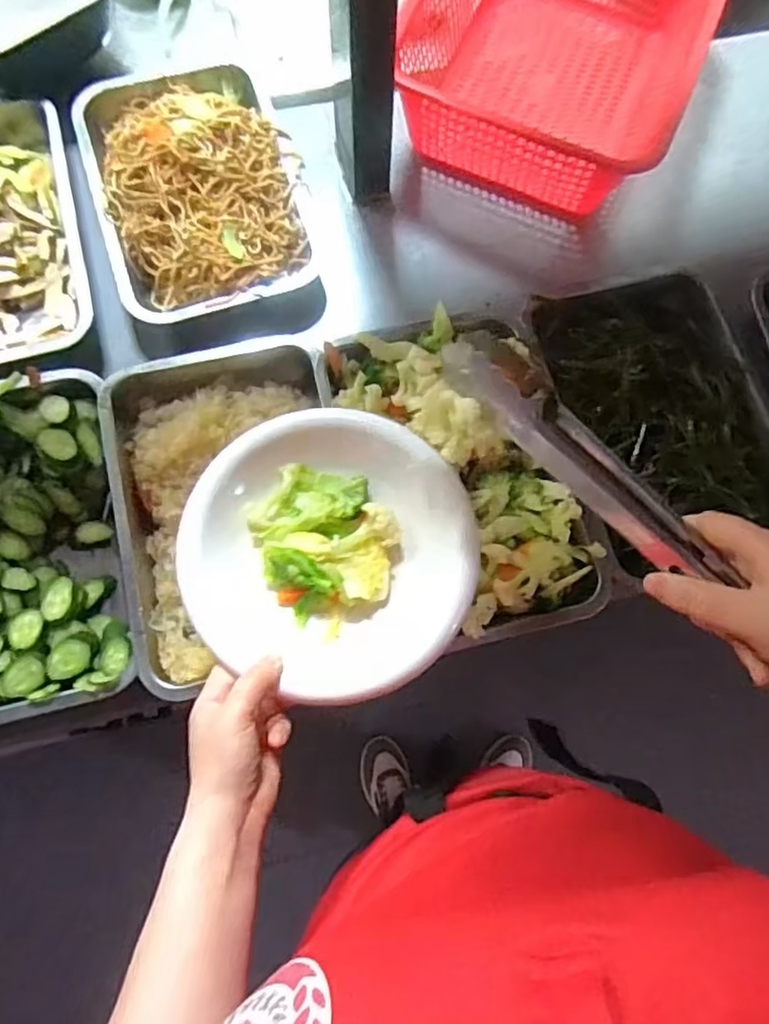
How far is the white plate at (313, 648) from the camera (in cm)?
47.5
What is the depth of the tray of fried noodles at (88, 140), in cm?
63.9
